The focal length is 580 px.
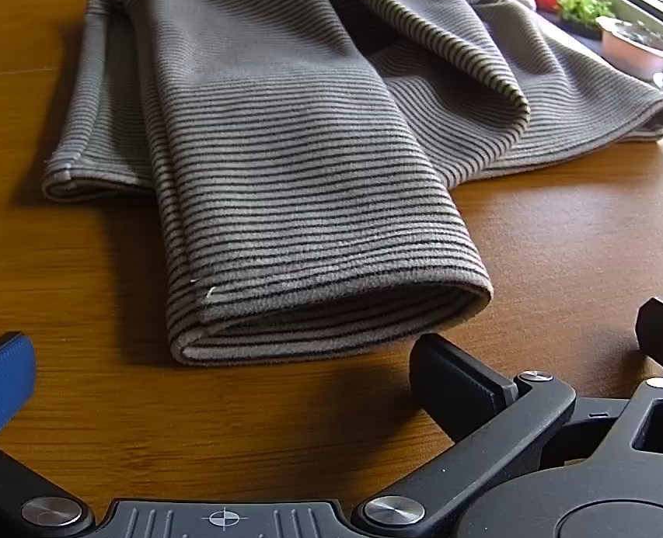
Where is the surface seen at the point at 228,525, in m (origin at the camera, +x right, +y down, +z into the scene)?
(-0.011, 0.030, 0.062)

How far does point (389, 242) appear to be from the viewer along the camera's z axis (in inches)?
6.52

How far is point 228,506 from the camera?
0.215 feet

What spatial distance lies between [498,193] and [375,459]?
0.451ft

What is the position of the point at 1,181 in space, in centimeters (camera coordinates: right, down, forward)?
(-13.2, -3.4, 20.6)

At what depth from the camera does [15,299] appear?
0.163 metres

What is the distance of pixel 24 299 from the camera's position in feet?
0.536

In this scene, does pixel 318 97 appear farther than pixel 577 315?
Yes

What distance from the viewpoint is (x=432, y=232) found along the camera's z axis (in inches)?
6.72

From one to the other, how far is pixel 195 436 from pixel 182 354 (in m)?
0.024

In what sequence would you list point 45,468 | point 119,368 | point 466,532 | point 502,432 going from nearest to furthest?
1. point 466,532
2. point 502,432
3. point 45,468
4. point 119,368

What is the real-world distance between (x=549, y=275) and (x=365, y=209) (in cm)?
7.8

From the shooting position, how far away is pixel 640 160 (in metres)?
0.283

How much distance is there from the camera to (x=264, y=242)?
16.5 cm

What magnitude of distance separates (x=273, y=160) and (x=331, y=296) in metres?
0.062

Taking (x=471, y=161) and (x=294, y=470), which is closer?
(x=294, y=470)

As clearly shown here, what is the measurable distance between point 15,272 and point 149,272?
46mm

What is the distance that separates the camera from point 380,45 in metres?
0.295

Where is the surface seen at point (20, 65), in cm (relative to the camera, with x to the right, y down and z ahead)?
(-17.9, -11.8, 28.8)

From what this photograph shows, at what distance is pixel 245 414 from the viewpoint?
148mm

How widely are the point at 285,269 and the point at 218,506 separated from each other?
96 millimetres

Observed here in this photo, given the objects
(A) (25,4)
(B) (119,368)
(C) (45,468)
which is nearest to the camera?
(C) (45,468)
